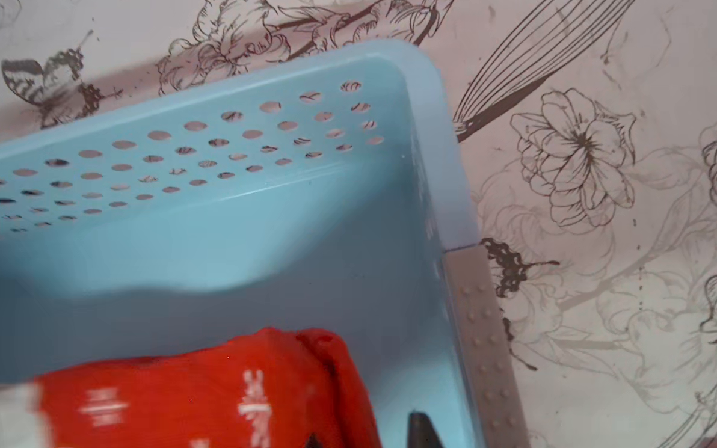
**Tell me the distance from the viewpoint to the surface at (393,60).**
The surface at (393,60) sits about 12.3 cm away.

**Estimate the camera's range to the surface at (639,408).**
The depth is 17.1 cm.

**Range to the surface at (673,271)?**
17.5 cm from the camera.

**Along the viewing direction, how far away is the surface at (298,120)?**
That's 15.6 cm.

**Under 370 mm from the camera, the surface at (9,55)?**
Yes

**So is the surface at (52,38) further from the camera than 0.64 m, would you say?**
No

